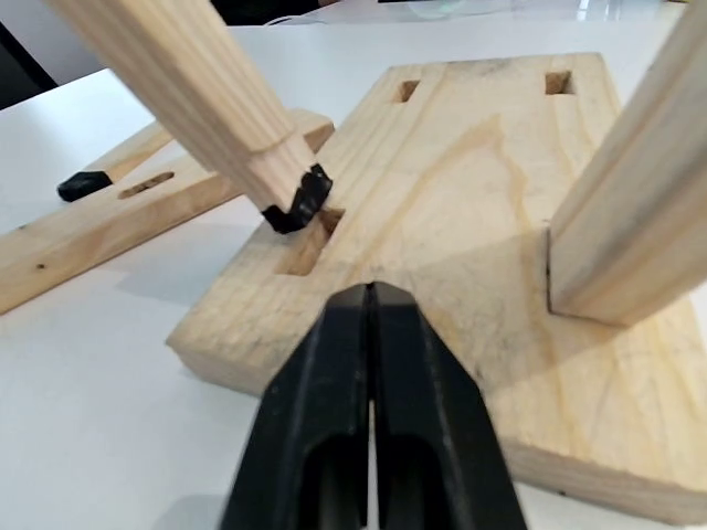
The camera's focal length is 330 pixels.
Input: Find the distance between point column 303, row 188 and the camera. Reply in plain English.
Output: The distance from the camera to point column 303, row 188 is 0.121 m.
Input: Find the distance between point column 157, row 40 and the camera. Reply in plain English.
Output: The distance from the camera to point column 157, row 40 is 0.077 m.
Input: Find the distance between point column 372, row 141 and the camera. Reply in plain English.
Output: The distance from the camera to point column 372, row 141 is 0.168 m.
Input: Find the distance between point column 231, row 136 and the camera. Reply in plain English.
Output: The distance from the camera to point column 231, row 136 is 0.097 m.
